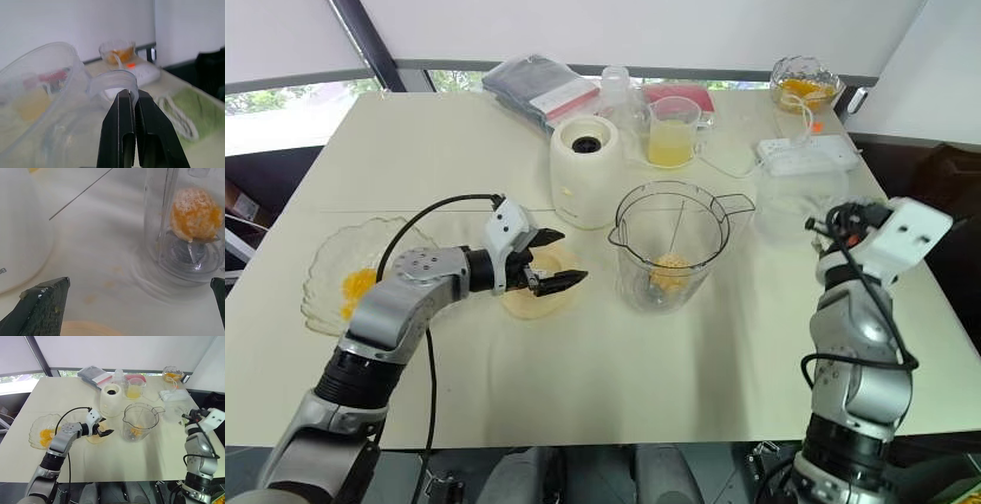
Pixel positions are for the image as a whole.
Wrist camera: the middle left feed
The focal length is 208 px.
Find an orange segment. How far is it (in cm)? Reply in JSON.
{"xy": [196, 214], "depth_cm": 19.6}
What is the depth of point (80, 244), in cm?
26.0
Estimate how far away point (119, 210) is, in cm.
30.5
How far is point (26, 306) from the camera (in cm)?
6.5
